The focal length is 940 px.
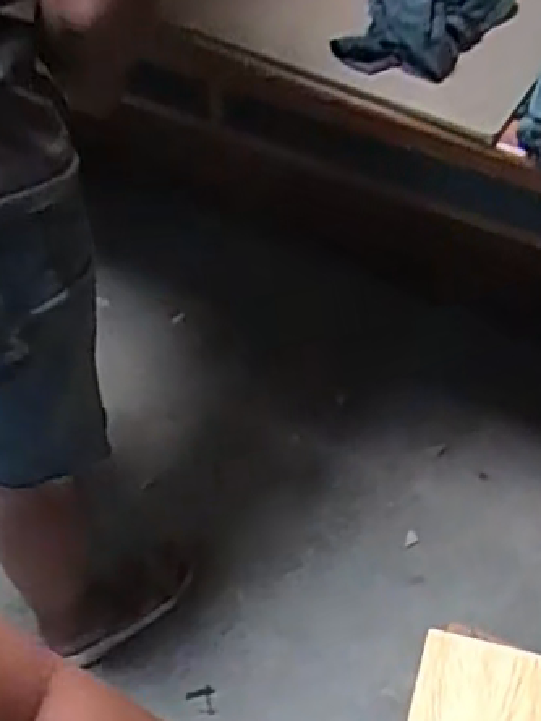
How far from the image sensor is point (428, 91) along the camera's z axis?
44.88 inches

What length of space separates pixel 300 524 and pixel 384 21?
778 millimetres

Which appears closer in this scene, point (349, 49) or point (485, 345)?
point (349, 49)

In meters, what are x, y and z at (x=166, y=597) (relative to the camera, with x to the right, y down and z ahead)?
(-0.166, 0.372, 1.459)

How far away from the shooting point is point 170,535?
58.45 inches

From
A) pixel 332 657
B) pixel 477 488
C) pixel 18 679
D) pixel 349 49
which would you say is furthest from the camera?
pixel 477 488

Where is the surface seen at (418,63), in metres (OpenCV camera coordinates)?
(0.169, -0.324, 1.133)

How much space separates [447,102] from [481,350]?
902mm

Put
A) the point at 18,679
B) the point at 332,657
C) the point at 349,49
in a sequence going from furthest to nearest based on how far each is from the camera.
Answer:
the point at 332,657 > the point at 349,49 > the point at 18,679

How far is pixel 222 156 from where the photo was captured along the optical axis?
4.971 ft

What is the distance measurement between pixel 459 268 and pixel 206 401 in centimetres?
57.4

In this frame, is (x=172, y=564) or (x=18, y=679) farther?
(x=172, y=564)

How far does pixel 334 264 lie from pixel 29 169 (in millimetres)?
970

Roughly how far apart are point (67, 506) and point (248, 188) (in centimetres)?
58.0

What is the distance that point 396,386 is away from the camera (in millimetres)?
1920

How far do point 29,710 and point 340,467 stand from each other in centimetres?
141.2

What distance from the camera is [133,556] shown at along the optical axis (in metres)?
1.465

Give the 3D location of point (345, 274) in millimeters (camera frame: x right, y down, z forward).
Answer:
(138, -147, 1750)

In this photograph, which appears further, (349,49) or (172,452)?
(172,452)

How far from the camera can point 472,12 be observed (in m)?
1.176

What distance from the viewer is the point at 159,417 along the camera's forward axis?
5.739 ft

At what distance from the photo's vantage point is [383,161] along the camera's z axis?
4.091ft

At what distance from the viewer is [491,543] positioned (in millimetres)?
1586
